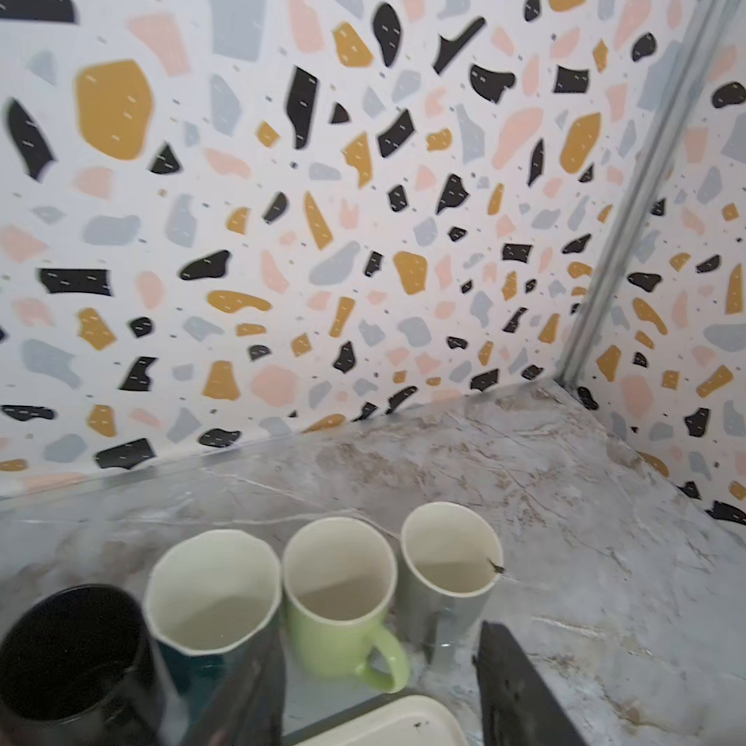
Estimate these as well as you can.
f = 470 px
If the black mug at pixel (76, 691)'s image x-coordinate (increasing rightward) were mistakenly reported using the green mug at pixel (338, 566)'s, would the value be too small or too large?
Too large.
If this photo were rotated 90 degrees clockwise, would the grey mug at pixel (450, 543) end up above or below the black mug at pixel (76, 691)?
Below.
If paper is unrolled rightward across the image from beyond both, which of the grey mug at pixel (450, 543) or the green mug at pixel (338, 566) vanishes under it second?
The grey mug.
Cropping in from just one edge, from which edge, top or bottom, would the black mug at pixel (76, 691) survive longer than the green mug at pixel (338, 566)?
Top.
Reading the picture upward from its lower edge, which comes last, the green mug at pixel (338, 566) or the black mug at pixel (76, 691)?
The green mug.
